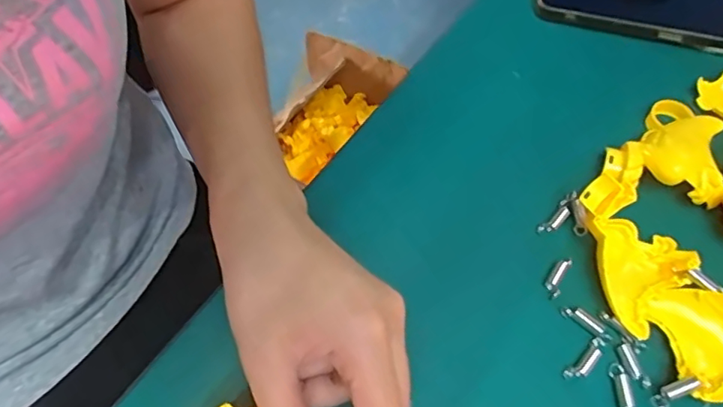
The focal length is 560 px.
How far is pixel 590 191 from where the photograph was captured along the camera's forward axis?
0.960ft

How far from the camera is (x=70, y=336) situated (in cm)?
31.4

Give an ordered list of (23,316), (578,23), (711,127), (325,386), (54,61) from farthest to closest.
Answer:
(578,23) > (711,127) > (23,316) > (325,386) > (54,61)

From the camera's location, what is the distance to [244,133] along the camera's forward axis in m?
0.28

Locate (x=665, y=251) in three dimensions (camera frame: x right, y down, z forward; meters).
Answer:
(0.160, 0.026, 0.294)

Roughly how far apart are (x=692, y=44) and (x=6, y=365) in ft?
1.53

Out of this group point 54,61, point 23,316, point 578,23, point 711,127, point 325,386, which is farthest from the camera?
point 578,23

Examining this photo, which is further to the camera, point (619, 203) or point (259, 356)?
point (619, 203)

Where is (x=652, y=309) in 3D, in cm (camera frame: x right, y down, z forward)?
(14.4, 5.3, 27.6)

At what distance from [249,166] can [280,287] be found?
0.217 ft

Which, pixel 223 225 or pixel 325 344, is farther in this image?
pixel 223 225

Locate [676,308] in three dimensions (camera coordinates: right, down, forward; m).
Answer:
(0.157, 0.052, 0.277)

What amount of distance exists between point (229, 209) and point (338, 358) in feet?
0.28

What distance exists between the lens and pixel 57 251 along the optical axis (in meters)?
0.27

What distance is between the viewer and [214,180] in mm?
268

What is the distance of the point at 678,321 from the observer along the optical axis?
27.4cm

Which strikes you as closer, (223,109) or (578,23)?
(223,109)

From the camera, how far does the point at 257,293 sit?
8.87 inches

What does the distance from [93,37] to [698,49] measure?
38.1 centimetres

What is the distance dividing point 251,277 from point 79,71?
4.00 inches

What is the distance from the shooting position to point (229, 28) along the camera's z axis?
336 mm

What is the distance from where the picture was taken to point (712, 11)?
54.9 cm

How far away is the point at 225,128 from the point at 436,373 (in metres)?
0.17
